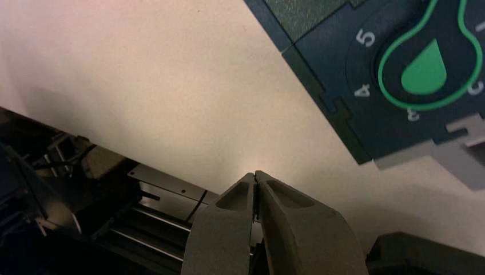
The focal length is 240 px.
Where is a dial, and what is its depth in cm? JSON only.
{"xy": [426, 71], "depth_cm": 11.9}
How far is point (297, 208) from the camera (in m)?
0.09
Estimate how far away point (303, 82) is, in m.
0.16
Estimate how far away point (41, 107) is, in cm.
44.5
